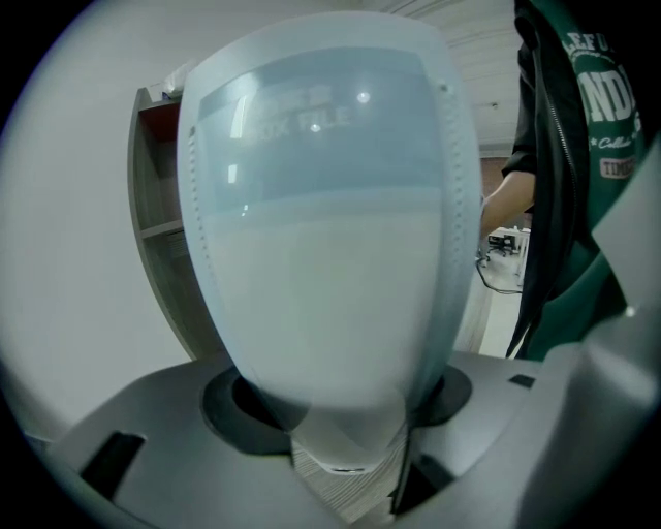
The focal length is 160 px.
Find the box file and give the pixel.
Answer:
[331,206]

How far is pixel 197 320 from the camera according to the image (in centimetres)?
28.4

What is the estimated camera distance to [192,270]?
28.7cm

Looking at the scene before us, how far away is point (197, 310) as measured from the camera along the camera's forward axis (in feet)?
0.967
